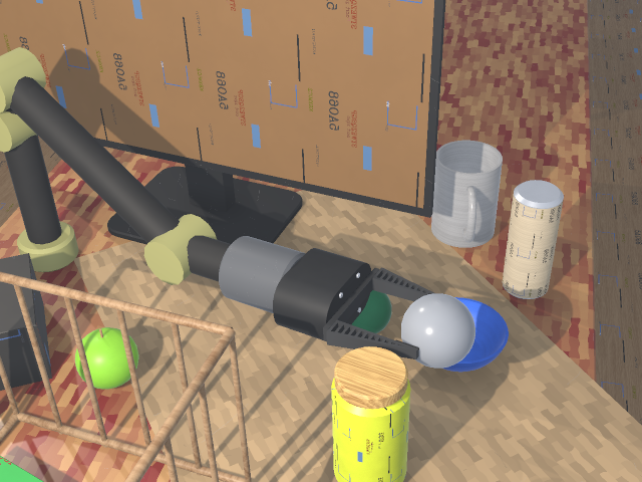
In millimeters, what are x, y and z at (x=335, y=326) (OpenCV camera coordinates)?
(13, 78, 788)

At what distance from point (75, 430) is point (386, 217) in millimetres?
487

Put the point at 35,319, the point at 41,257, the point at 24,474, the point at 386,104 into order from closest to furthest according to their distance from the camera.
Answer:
1. the point at 24,474
2. the point at 35,319
3. the point at 386,104
4. the point at 41,257

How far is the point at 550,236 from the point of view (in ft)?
3.110

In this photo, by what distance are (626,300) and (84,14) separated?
1504mm

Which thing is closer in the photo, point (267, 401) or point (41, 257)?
point (267, 401)

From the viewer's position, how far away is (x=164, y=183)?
120.3 cm

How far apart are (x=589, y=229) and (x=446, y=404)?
36.3 cm

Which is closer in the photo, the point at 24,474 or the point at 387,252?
the point at 24,474

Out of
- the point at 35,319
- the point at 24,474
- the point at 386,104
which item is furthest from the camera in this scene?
the point at 386,104

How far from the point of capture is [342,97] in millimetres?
957

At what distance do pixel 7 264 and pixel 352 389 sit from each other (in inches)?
17.75

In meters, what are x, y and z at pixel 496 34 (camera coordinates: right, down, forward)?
(0.321, -0.378, 1.599)

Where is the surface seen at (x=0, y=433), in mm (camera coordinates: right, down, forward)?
(-312, 187, 849)

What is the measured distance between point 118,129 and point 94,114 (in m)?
0.037

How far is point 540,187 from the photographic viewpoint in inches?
37.28

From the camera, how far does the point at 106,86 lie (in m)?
1.089

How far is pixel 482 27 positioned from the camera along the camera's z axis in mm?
1626

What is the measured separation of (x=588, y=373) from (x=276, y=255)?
351 mm

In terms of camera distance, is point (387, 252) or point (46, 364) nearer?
point (46, 364)

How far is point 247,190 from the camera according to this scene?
3.881 feet

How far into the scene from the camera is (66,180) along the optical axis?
1235 mm

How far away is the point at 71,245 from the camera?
106.7cm
